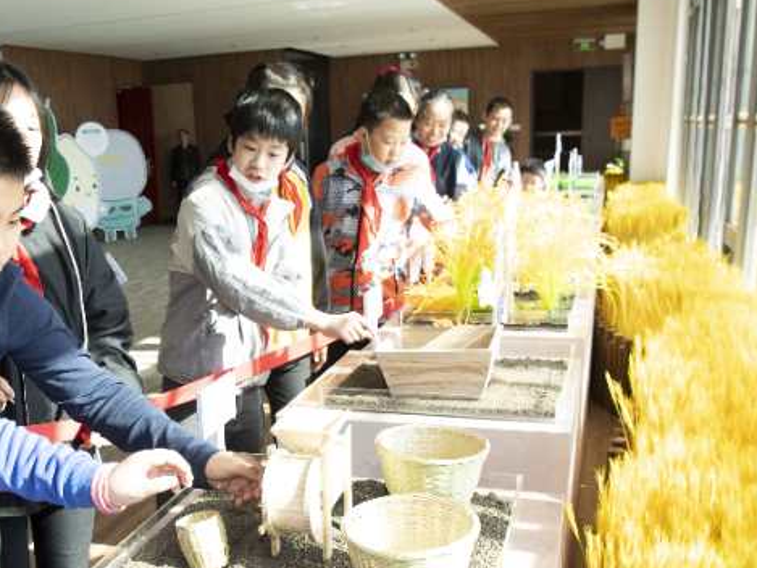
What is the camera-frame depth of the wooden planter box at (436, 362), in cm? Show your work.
Edge pixels: (374, 356), (496, 356)
True span across the view ≈ 23.1 cm
Apparent span = 496 - 374 = 122 px
Focal length ≈ 920 px
Depth = focal length * true span / apparent span = 920 * 23.1 / 122 = 174.2 cm
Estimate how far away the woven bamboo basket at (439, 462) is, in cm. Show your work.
Edge pixels: (374, 444), (488, 457)
True span across the view ≈ 14.8 cm
Apparent span = sqrt((488 - 374)^2 + (457 - 444)^2) = 115 px
Depth = focal length * true span / apparent span = 920 * 14.8 / 115 = 118.4 cm
